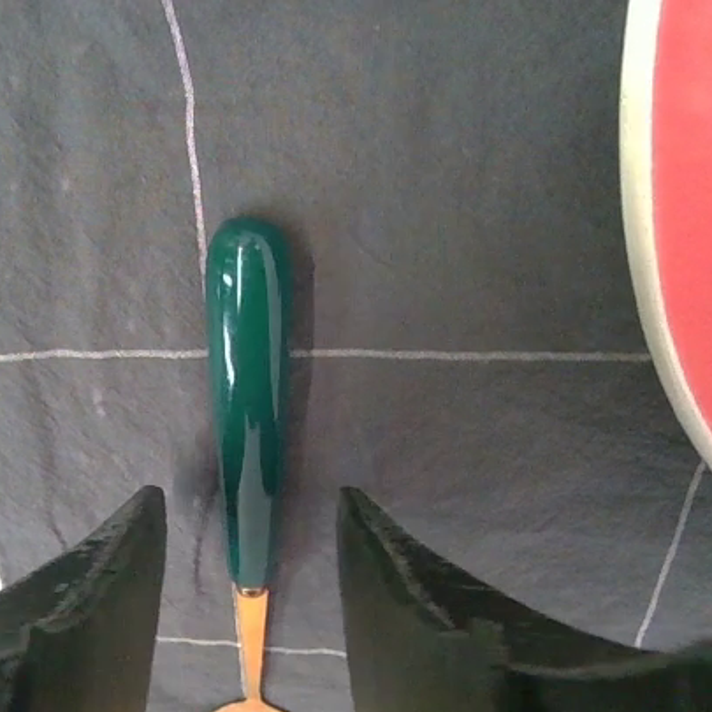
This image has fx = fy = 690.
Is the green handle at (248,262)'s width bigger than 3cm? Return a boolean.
false
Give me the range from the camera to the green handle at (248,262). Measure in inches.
4.7
